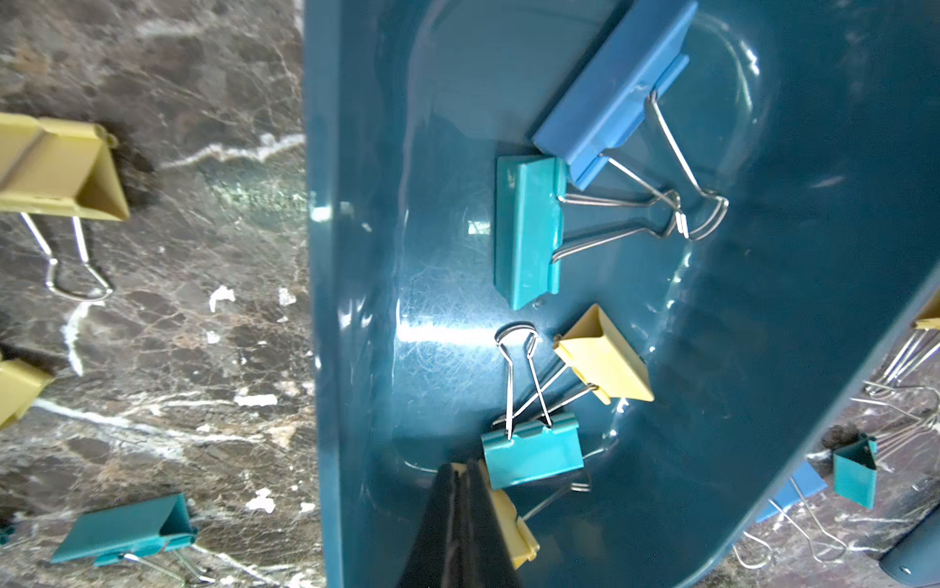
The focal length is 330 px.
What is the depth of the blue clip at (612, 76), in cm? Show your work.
Real size ~ 2.1 cm
Edges: (591, 59), (644, 100)
Size in pixels = sqrt((644 - 591)**2 + (100 - 59)**2) = 67 px
Depth = focal length * real size / size in pixels = 330 * 2.1 / 67 = 10.3 cm
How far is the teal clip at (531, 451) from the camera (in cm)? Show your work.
Real size ~ 5.0 cm
Edges: (485, 463), (578, 439)
Size in pixels = sqrt((578 - 485)**2 + (463 - 439)**2) = 96 px
Depth = focal length * real size / size in pixels = 330 * 5.0 / 96 = 17.2 cm
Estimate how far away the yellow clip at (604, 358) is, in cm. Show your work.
Real size ~ 5.0 cm
Edges: (573, 325), (643, 400)
Size in pixels = sqrt((643 - 573)**2 + (400 - 325)**2) = 103 px
Depth = focal length * real size / size in pixels = 330 * 5.0 / 103 = 16.0 cm
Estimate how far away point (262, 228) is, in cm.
12.4
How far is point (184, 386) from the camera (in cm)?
14.7
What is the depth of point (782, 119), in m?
0.113
